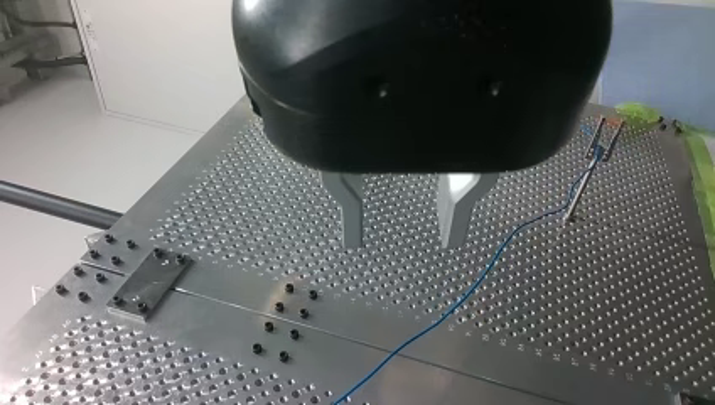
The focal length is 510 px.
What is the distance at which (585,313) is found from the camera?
0.630m

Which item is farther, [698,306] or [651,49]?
[651,49]

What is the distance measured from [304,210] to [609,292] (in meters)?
0.419

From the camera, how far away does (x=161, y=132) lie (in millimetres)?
2048

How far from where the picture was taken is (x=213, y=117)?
1.966m

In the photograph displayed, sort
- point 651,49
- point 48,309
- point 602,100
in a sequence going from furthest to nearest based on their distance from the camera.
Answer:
1. point 651,49
2. point 602,100
3. point 48,309

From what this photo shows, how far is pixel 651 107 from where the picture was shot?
111.7 cm

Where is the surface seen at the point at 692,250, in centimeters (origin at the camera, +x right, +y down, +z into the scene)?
(47.0, 4.6, 73.4)

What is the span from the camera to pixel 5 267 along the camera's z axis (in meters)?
1.547

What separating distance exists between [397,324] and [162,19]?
157.4 centimetres

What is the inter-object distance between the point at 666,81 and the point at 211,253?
1.081 meters

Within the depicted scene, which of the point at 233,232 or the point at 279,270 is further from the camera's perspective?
the point at 233,232

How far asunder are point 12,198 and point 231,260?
363mm

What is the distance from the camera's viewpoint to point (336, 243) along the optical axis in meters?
0.682

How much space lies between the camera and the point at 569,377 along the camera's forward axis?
0.558 m

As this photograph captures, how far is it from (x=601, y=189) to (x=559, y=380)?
39.2cm

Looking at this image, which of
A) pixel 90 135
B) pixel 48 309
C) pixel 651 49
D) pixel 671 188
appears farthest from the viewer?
pixel 90 135

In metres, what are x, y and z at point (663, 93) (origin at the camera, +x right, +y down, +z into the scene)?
(0.668, -0.278, 1.144)

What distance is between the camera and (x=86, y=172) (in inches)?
72.17

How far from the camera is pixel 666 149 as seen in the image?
94.2cm

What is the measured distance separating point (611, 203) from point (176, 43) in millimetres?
1548

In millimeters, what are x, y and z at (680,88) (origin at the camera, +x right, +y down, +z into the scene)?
(710, -291, 1151)
